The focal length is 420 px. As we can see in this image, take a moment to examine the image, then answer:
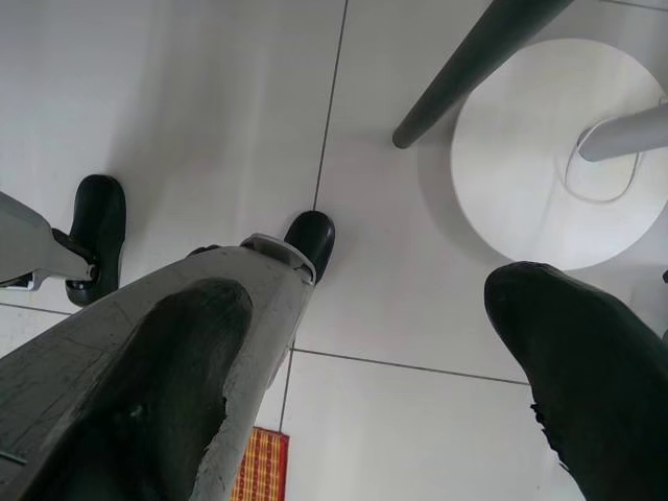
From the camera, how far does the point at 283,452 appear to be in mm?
648

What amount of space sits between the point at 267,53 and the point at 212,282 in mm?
596

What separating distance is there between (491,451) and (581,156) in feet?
1.49

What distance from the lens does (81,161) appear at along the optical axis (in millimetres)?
620

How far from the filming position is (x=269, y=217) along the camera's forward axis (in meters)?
0.62

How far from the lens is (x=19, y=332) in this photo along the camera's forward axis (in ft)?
2.07

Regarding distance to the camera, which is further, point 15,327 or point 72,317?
point 15,327

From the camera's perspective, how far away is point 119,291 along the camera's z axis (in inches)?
5.50

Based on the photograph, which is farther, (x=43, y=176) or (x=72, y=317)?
(x=43, y=176)

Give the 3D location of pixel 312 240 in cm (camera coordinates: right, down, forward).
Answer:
(-3.1, -0.1, 59.5)

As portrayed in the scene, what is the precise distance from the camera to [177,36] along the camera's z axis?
24.18 inches

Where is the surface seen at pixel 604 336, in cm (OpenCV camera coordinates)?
(4.4, 1.6, 6.9)

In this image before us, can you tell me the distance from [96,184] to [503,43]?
1.838 ft

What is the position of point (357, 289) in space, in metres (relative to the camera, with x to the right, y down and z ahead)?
(0.034, 0.072, 0.633)

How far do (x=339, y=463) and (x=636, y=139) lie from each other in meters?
0.59

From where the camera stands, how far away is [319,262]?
23.78 inches

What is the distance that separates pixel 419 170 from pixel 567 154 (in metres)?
0.20

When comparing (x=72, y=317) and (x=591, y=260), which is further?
(x=591, y=260)

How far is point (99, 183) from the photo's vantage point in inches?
23.49

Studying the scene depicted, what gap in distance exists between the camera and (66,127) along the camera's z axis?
619 millimetres

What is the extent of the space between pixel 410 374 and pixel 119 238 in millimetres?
475
